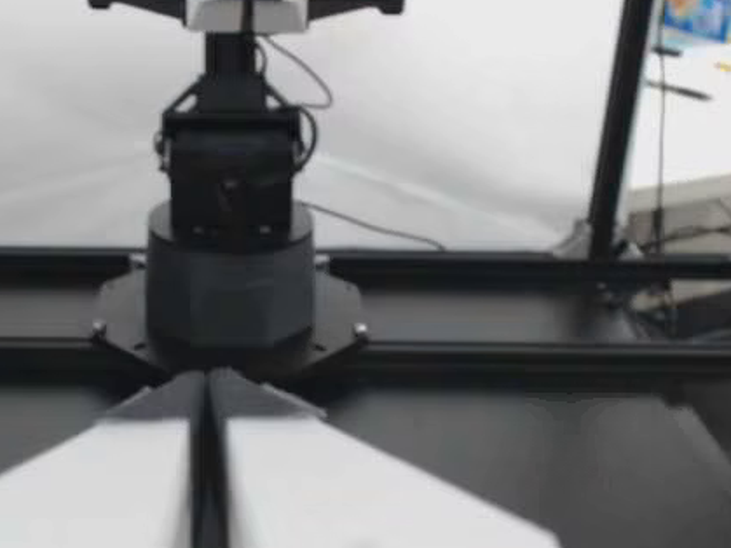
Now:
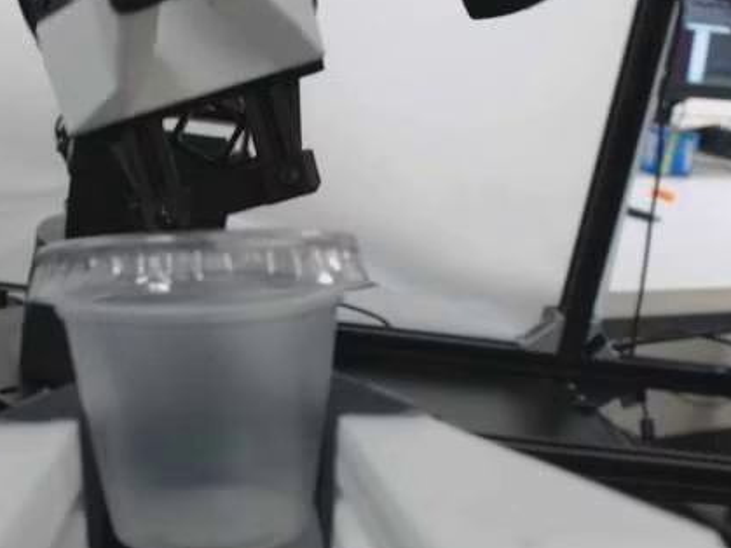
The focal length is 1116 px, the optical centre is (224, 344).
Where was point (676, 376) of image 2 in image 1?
[693, 268]
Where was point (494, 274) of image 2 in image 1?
[533, 193]
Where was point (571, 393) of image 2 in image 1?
[600, 292]
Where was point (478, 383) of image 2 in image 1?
[519, 292]
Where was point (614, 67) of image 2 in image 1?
[619, 10]
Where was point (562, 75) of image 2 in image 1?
[575, 21]
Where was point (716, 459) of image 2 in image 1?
[707, 345]
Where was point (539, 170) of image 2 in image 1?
[563, 102]
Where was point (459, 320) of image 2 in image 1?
[507, 234]
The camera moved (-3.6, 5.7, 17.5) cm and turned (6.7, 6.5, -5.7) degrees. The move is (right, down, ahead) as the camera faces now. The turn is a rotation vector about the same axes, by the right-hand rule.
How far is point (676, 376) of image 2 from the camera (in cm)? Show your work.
Same point in image 1: (693, 268)
Lens distortion: small
Corrected for the turn = (693, 268) rotated by (-6.7, -6.5, 5.7) degrees = (549, 438)
Disparity in x = 549 - 676 = -127 px
Pixels from centre = 549 - 224 = 325 px
Depth = (focal length × move right - pixels from centre × move ahead) / disparity = (1116 × (-3.6) - 325 × 17.5) / (-127) = (-4017.6 - 5687.5) / (-127) = -9705.1 / (-127) = 76.4 cm
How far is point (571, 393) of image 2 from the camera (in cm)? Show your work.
Same point in image 1: (600, 292)
Lens distortion: small
Corrected for the turn = (600, 292) rotated by (-6.7, -6.5, 5.7) degrees = (461, 453)
Disparity in x = 461 - 571 = -110 px
Pixels from centre = 461 - 224 = 237 px
Depth = (focal length × move right - pixels from centre × move ahead) / disparity = (1116 × (-3.6) - 237 × 17.5) / (-110) = (-4017.6 - 4147.5) / (-110) = -8165.1 / (-110) = 74.2 cm
